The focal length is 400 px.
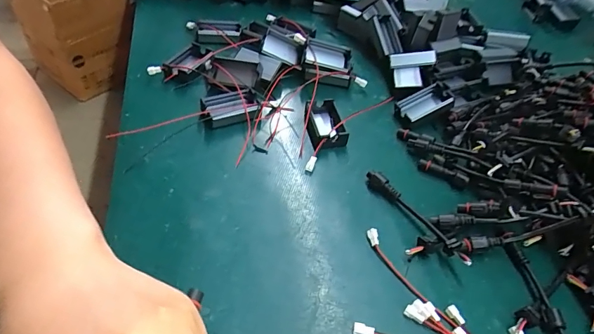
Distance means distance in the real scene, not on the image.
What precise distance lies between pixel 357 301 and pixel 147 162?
0.20 meters

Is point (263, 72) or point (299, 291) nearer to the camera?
point (299, 291)

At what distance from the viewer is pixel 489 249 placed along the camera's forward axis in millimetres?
305

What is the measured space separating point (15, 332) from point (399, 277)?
0.23 metres

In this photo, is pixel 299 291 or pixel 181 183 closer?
pixel 299 291

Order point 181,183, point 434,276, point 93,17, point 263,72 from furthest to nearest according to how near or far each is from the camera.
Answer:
point 93,17, point 263,72, point 181,183, point 434,276

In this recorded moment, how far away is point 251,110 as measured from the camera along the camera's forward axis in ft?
1.26

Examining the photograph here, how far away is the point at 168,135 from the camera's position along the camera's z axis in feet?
1.18

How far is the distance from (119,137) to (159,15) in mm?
242

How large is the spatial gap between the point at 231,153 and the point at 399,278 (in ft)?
0.57

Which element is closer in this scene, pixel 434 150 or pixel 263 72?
pixel 434 150

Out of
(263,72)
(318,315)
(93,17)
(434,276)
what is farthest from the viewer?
(93,17)

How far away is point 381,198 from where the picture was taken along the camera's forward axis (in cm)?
33.9

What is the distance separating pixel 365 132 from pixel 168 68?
0.692 feet

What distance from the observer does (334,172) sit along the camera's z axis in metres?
0.36

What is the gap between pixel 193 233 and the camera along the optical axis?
0.30 m

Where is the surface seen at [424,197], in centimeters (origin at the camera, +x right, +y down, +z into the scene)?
(11.0, 2.6, 34.7)

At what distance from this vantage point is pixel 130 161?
1.120ft

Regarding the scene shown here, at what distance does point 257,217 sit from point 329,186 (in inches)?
2.84

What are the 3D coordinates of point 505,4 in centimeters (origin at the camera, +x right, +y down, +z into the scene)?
(33.2, -25.9, 64.1)

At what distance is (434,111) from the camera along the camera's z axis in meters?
0.40

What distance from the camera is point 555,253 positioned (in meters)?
0.31

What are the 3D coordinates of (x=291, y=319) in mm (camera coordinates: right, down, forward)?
(-3, 100, 263)
